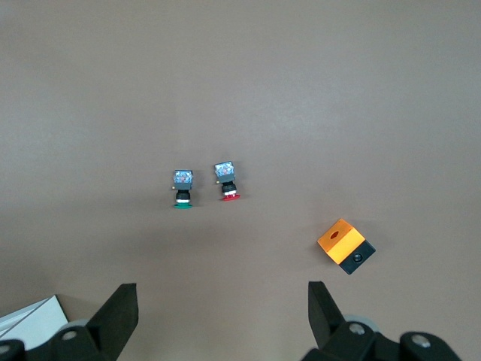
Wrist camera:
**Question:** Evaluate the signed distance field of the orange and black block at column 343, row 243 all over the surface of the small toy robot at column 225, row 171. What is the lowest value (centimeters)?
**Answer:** 18.9 centimeters

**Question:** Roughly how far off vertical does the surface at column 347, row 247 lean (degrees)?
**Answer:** 88°

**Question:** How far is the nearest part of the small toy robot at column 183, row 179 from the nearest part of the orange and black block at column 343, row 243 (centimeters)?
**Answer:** 27.2 centimeters

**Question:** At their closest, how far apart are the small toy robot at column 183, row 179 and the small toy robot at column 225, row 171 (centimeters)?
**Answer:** 4.6 centimeters

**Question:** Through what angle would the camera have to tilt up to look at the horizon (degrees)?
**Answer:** 83°

